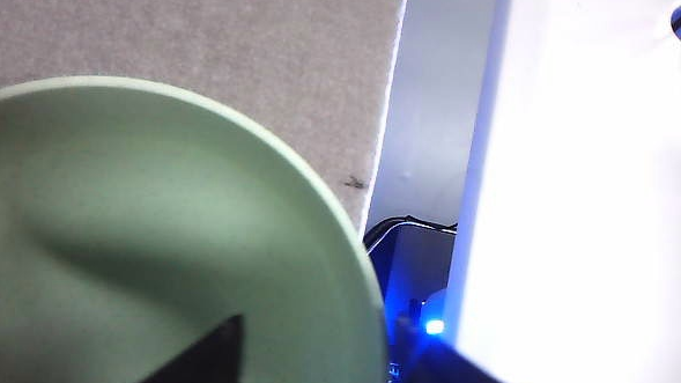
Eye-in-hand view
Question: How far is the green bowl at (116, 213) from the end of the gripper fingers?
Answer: 9.1 centimetres.

